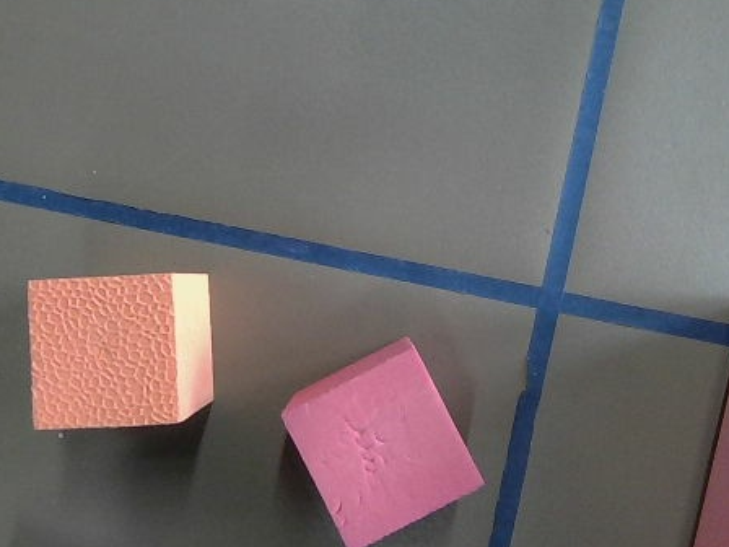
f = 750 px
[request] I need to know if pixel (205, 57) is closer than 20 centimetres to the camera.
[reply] No.
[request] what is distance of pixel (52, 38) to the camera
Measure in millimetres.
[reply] 356 millimetres.
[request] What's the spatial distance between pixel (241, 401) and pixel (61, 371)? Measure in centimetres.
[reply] Just about 8.9 centimetres.
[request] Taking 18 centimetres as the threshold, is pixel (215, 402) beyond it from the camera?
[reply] Yes.
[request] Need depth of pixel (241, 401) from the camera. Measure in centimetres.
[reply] 35.4 centimetres.
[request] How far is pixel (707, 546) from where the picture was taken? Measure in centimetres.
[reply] 34.1 centimetres.
